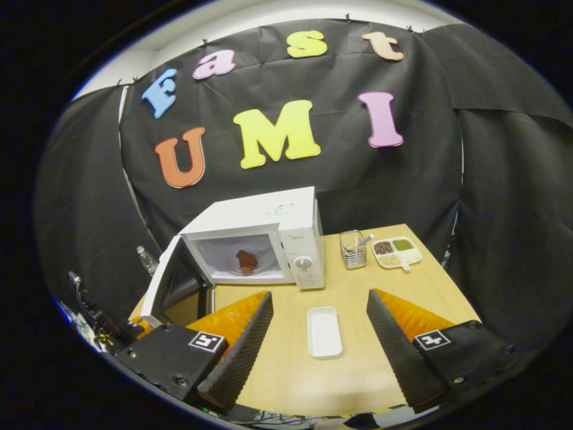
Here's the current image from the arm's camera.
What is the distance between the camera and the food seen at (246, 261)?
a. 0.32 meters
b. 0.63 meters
b
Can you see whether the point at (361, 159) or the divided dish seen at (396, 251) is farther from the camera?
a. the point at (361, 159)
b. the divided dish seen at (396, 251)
a
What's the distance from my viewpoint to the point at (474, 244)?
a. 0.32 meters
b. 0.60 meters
b
